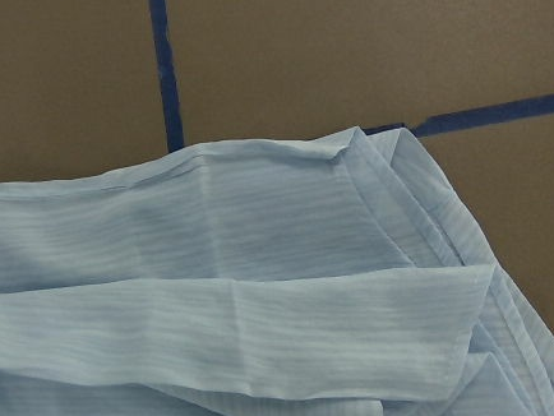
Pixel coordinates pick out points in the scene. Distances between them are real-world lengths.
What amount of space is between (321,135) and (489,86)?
9.0 centimetres

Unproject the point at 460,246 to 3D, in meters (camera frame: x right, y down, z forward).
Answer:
(0.091, 0.020, 0.299)

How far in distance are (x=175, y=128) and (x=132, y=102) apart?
0.03 m

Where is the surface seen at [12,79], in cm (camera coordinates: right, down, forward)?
(-16.3, -7.9, 35.8)

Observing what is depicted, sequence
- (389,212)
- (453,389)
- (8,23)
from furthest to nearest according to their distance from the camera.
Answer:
(8,23), (389,212), (453,389)

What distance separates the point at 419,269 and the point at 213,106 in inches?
5.65

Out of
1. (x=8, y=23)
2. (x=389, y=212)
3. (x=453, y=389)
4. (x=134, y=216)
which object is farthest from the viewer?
(x=8, y=23)

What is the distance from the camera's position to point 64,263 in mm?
329

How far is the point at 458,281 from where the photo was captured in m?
0.29

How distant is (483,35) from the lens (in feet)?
1.05

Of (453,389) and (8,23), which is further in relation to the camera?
(8,23)

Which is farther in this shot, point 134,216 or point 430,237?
point 134,216

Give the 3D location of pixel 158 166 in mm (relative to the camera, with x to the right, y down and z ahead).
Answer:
(-66, -23, 329)

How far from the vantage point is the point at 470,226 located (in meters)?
0.30

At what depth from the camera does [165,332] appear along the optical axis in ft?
0.99

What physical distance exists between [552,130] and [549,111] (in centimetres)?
1.0

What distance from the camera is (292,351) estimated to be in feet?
0.96

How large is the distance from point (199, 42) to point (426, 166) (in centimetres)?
14.7

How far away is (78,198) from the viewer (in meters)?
0.34

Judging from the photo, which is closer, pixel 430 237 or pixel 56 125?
pixel 430 237

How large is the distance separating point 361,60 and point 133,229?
0.16m

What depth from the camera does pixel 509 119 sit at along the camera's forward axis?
0.31m

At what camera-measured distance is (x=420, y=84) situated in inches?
12.60
